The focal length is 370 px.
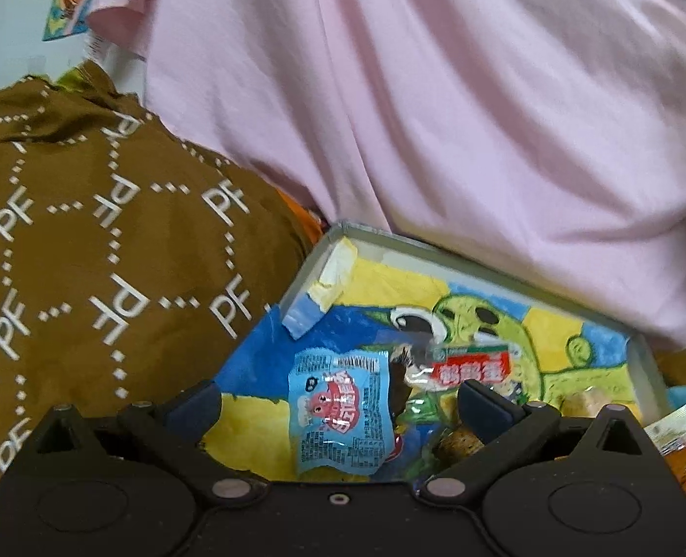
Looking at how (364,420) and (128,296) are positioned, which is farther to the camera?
(364,420)

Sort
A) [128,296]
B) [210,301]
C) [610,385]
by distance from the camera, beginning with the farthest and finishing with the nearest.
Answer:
[610,385] → [210,301] → [128,296]

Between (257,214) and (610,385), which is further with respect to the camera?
(610,385)

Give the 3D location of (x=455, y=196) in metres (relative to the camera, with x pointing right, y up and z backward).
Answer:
(0.095, 0.070, -0.295)

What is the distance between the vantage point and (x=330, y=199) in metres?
0.33

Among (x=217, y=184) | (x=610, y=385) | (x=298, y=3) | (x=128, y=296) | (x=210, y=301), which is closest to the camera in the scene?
(x=128, y=296)

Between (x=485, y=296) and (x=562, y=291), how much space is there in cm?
7.9

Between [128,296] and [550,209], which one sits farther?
[550,209]

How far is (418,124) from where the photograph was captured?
29.1cm

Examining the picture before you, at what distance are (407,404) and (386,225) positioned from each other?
0.17 metres

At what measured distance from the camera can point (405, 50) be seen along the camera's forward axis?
0.932 ft

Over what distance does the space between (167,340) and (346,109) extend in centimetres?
23.6

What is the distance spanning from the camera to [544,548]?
3.9cm

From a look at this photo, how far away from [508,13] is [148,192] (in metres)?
0.35

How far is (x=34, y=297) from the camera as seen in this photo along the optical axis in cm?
14.8

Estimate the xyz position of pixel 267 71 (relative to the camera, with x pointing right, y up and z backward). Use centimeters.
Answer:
(-7.0, 19.3, -29.7)

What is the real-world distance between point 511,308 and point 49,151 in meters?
0.41

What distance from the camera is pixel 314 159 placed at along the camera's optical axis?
1.040 ft

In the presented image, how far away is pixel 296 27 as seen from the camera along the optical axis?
0.859 feet

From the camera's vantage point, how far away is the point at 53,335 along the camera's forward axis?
0.14 metres

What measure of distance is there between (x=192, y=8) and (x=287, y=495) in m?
0.40

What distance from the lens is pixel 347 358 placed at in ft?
0.78

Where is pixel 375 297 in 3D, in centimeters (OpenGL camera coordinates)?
(2.8, -1.6, -31.8)
